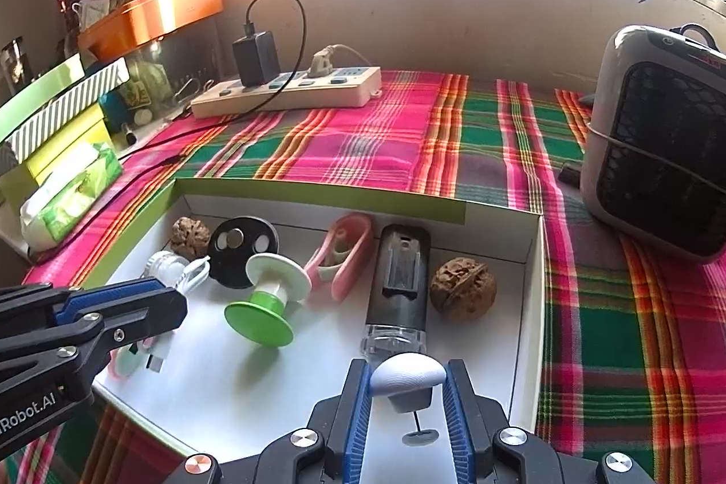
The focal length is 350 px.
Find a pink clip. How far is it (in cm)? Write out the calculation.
Pixel: (343, 255)
Endpoints: (325, 282), (367, 215)
Apparent span = √((367 − 325)² + (282 − 215)²) = 79 px
Real span ≈ 4.2 cm
Distance = focal length × real span / apparent span = 350 × 4.2 / 79 = 18.6 cm
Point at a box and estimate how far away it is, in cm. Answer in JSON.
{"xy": [223, 394], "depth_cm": 14.4}
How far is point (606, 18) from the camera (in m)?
0.321
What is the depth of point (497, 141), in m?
0.282
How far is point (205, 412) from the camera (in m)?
0.138
